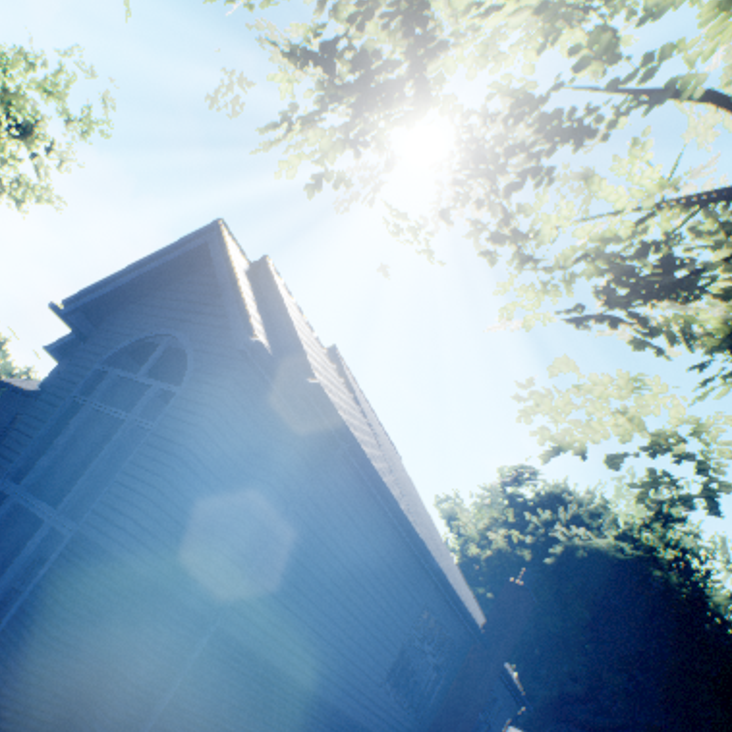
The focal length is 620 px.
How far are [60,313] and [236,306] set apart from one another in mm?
4359

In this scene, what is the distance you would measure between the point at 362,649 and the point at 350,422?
4.56 metres

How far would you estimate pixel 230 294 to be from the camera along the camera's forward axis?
29.1ft

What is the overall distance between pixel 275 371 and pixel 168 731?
5152 mm

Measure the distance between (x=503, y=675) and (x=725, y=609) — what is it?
4186cm

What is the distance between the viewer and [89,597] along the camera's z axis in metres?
6.97

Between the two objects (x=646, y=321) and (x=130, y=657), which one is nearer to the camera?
(x=646, y=321)

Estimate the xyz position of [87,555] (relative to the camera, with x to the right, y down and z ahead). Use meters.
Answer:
(-3.53, 2.39, 7.20)

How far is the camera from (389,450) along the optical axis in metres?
16.8

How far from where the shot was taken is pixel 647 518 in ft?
158

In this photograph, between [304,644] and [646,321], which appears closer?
[646,321]

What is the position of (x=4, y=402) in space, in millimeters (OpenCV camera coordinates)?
(-14766, 1440, 23572)

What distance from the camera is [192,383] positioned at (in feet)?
28.7

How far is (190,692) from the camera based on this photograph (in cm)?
783

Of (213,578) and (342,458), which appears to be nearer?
(213,578)

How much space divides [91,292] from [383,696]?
32.4 feet

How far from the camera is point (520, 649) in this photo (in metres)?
52.7

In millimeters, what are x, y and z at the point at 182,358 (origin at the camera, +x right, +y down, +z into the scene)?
(-3028, -114, 9952)

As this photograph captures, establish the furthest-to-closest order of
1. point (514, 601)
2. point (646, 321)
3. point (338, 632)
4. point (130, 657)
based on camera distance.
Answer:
1. point (514, 601)
2. point (338, 632)
3. point (130, 657)
4. point (646, 321)

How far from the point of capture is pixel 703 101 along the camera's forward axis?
108 inches

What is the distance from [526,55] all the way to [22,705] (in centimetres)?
789

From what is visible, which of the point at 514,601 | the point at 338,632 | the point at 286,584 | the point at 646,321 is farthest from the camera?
the point at 514,601

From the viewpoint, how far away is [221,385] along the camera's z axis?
8462 millimetres
